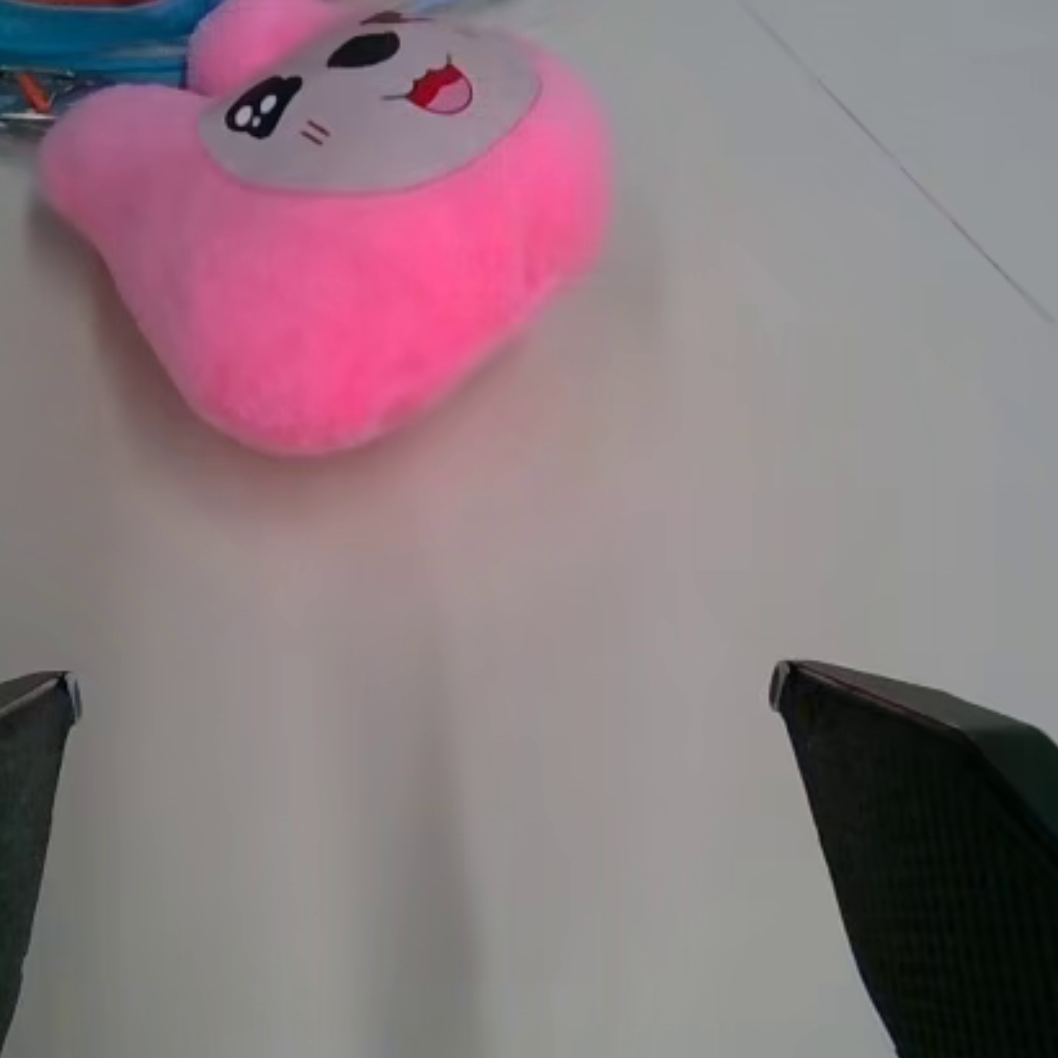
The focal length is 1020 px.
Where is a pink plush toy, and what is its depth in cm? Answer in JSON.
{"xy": [329, 236], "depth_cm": 16.2}
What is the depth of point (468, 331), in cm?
17.2
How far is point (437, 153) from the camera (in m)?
0.165
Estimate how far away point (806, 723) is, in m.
0.098
